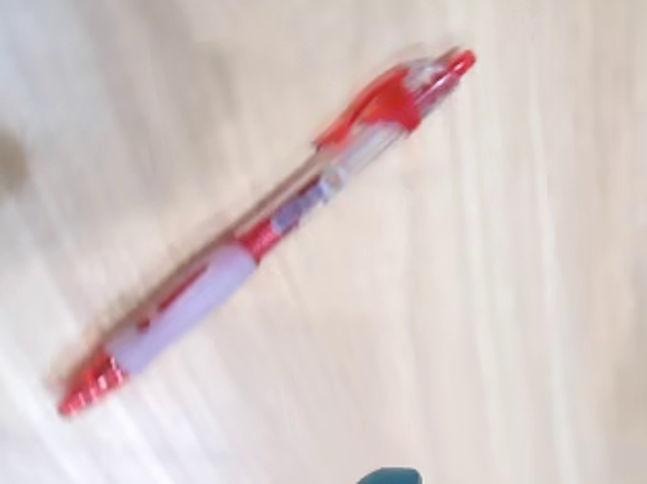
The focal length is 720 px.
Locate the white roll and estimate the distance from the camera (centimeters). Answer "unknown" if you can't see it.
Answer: unknown
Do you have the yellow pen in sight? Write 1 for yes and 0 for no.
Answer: 0
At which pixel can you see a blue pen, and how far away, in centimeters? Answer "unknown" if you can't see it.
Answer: unknown
